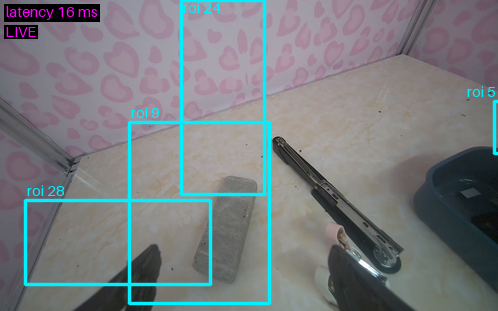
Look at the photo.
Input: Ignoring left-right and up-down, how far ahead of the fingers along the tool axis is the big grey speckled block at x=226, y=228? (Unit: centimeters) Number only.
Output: 14.4
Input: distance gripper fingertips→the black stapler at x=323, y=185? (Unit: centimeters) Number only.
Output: 27.0
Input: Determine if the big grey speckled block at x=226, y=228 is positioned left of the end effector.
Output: Yes.
